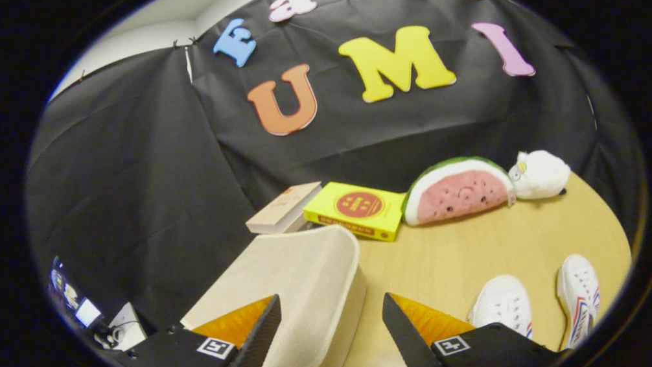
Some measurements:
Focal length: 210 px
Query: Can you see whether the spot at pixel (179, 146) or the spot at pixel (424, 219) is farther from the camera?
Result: The spot at pixel (179, 146) is farther.
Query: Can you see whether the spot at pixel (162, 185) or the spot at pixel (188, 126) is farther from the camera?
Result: The spot at pixel (188, 126) is farther.
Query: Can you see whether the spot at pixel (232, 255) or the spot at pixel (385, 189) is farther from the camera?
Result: The spot at pixel (232, 255) is farther.
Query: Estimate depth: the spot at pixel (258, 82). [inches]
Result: 32.8 inches, roughly.
